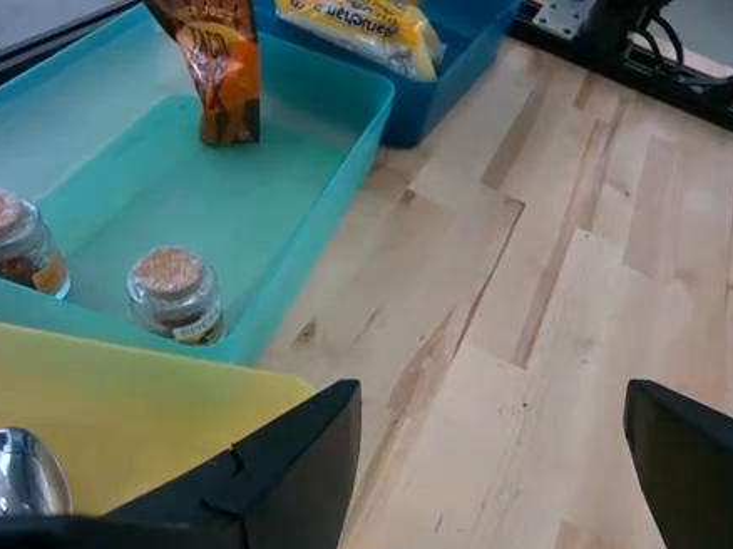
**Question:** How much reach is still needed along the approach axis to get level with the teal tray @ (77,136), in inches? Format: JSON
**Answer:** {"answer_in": 11.1}

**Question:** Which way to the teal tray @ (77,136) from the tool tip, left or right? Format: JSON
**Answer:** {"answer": "left"}

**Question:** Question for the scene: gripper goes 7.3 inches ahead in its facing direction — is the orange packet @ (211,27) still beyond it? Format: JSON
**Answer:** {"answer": true}

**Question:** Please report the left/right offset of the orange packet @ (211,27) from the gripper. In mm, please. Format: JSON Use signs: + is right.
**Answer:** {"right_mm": -164}

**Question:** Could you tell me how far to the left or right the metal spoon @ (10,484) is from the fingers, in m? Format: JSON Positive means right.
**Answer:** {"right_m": -0.185}

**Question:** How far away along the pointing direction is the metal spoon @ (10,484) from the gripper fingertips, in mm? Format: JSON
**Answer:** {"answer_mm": 80}

